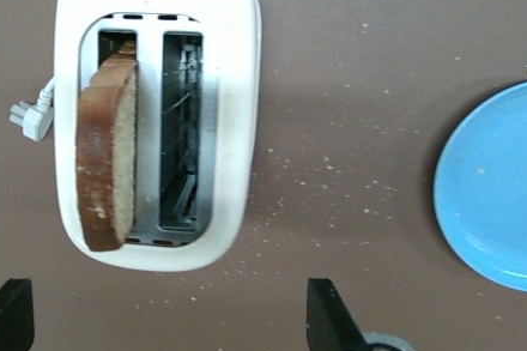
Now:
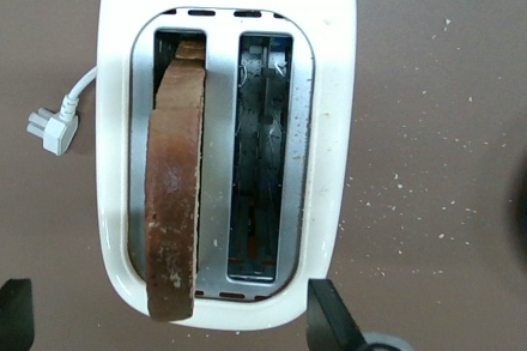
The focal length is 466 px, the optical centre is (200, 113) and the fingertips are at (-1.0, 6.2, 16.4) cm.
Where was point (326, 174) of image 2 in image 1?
[231, 142]
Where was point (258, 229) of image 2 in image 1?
[188, 193]
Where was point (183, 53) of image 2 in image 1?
[125, 49]
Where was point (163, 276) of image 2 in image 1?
[89, 208]
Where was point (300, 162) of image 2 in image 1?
[211, 133]
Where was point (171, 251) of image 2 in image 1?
[94, 189]
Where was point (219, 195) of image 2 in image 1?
[150, 161]
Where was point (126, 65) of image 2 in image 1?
[75, 58]
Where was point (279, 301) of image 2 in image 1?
[199, 245]
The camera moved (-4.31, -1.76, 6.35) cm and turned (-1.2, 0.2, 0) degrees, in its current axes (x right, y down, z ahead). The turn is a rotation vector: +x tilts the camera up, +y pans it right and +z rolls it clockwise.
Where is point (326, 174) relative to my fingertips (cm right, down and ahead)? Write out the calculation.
Same point in image 1: (231, 142)
Lens distortion: small
Without the rotation = (231, 142) rotated by (1.2, -0.2, 0) degrees = (229, 132)
Parallax in x = 229 − 326 = -97 px
Pixels from centre = 229 − 200 = 29 px
Depth = (focal length × move right − pixels from centre × move ahead) / parallax = (466 × (-4.31) − 29 × 6.35) / (-97) = (-2008.46 − 184.15) / (-97) = -2192.61 / (-97) = 22.6 cm
Right of the camera = (x − centre x) × depth / focal length = (326 − 200) × 22.6 / 466 = 6.1 cm
Down from the camera = (y − centre y) × depth / focal length = (174 − 113) × 22.6 / 466 = 3.0 cm
Offset = (right, down, depth) − fingertips = (6.1, 3.0, 22.6) − (-1.0, 6.2, 16.4) = (7.1, -3.2, 6.2) cm
Between the fingers? no
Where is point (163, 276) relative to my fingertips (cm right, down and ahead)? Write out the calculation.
Same point in image 1: (89, 208)
Lens distortion: small
Without the rotation = (89, 208) rotated by (1.2, -0.2, 0) degrees = (88, 198)
Parallax in y = 198 − 276 = -78 px
Pixels from centre = 198 − 113 = 85 px
Depth = (focal length × move down − pixels from centre × move ahead) / parallax = (466 × (-1.76) − 85 × 6.35) / (-78) = (-820.16 − 539.75) / (-78) = -1359.91 / (-78) = 17.4 cm
Right of the camera = (x − centre x) × depth / focal length = (163 − 200) × 17.4 / 466 = -1.4 cm
Down from the camera = (y − centre y) × depth / focal length = (276 − 113) × 17.4 / 466 = 6.1 cm
Offset = (right, down, depth) − fingertips = (-1.4, 6.1, 17.4) − (-1.0, 6.2, 16.4) = (-0.4, -0.1, 1.0) cm
Between the fingers? maybe
